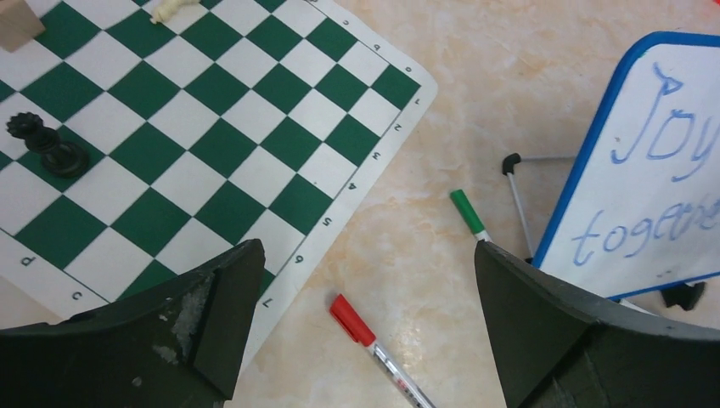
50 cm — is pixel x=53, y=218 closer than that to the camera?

yes

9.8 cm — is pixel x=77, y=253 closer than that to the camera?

no

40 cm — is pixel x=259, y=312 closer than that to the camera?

yes

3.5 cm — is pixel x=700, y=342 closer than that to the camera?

no

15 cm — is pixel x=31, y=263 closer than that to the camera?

no

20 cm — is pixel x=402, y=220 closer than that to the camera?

no

